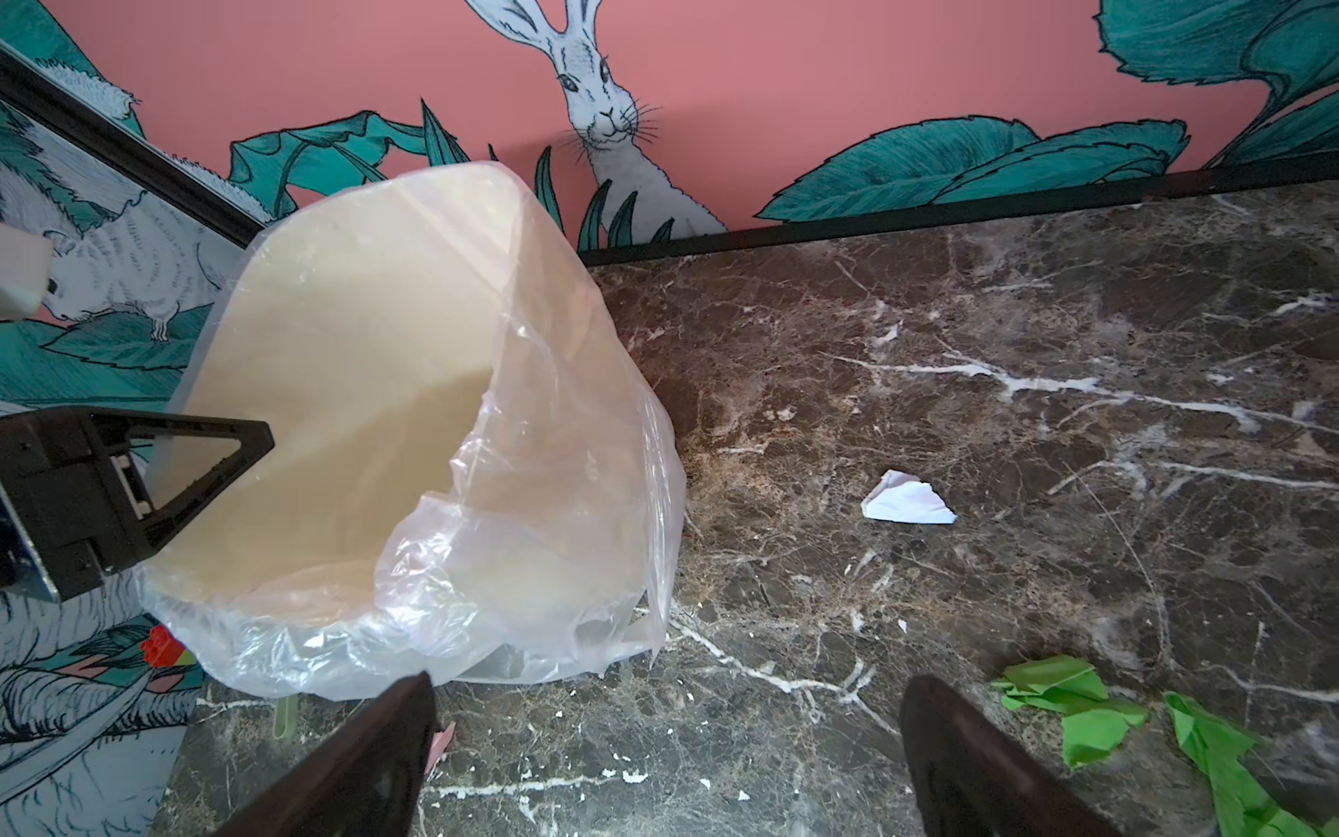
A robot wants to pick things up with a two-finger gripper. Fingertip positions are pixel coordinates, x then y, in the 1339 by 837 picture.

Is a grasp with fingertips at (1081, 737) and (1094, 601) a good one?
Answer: No

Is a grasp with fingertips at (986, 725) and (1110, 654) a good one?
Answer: Yes

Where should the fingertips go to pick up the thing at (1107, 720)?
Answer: [[1047, 774], [1066, 638]]

